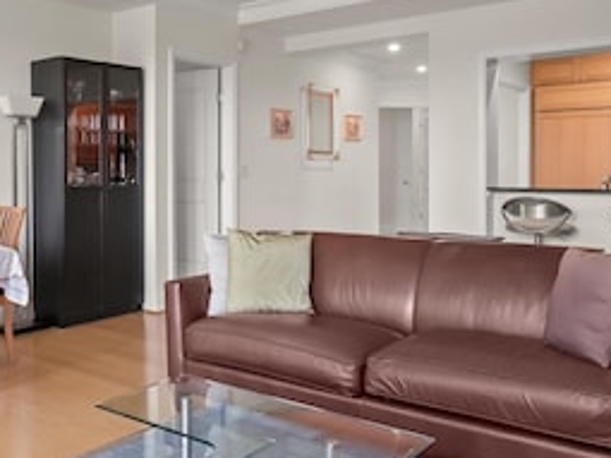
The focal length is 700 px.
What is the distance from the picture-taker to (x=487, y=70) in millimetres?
5901

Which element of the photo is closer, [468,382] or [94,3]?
[468,382]

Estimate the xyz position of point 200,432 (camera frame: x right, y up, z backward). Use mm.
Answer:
(-364, -670, -2338)

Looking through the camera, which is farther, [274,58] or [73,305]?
[274,58]

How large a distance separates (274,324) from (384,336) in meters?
0.48

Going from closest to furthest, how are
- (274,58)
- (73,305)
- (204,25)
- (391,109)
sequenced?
(73,305) → (204,25) → (274,58) → (391,109)

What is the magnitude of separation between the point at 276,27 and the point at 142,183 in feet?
6.86

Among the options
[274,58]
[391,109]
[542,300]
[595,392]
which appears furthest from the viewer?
[391,109]

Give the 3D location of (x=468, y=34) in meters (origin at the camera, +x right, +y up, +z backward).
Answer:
(1.31, 1.62, -5.93)

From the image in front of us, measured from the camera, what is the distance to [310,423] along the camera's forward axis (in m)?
2.39

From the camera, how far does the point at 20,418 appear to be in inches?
123

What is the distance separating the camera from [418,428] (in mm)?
2682

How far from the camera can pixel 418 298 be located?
3.32 meters

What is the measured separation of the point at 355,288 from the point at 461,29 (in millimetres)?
3327

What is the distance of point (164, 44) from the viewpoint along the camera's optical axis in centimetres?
549

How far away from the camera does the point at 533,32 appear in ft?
18.5

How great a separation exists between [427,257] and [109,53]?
11.8 feet

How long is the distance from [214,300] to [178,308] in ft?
0.66

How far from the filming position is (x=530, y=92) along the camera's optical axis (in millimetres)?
7340

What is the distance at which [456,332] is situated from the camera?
3096 millimetres

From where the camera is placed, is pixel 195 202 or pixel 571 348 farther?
pixel 195 202

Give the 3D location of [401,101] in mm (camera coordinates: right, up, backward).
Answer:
(1246, 1764, -9727)

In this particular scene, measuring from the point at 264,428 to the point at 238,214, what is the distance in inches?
167
